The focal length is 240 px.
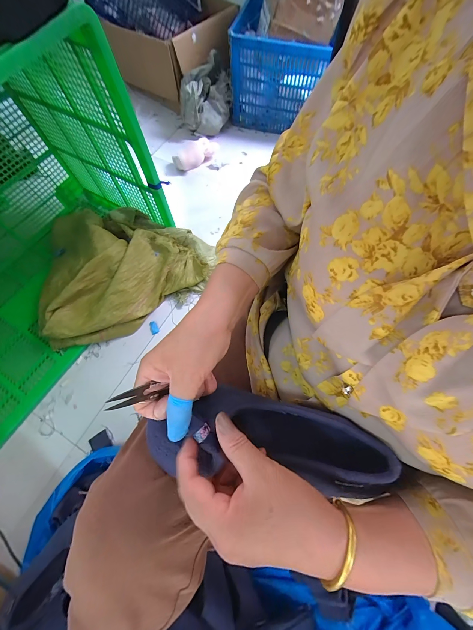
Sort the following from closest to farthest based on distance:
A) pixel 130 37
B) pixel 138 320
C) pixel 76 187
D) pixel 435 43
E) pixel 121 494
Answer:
pixel 435 43 → pixel 121 494 → pixel 138 320 → pixel 76 187 → pixel 130 37

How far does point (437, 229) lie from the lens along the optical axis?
165 millimetres

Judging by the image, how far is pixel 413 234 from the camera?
0.170 m

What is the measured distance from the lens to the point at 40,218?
1.059 metres

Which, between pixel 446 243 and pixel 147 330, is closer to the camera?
pixel 446 243

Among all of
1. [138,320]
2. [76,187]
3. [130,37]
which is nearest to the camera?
[138,320]

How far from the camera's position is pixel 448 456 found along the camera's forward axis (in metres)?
0.164

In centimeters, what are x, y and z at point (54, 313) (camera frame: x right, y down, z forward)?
(-62.8, -0.5, 83.1)

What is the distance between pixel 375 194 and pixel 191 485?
263mm

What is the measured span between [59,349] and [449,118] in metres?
1.090

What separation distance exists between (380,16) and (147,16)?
179.4 cm

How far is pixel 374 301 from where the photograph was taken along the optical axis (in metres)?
0.181

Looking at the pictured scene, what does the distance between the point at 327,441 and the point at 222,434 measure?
127mm

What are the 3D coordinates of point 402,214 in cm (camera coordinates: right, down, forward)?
(11.6, -7.0, 16.9)

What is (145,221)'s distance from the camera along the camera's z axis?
3.291ft

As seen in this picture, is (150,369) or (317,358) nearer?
(150,369)

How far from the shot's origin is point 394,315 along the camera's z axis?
0.172m

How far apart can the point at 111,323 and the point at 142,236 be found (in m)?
0.349

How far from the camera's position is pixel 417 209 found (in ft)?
0.542

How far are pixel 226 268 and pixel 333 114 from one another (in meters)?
0.149

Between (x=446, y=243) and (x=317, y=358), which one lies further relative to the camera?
(x=317, y=358)

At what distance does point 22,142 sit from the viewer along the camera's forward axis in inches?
34.55

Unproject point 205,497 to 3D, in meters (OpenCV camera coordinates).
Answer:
(-0.023, 0.139, 0.184)
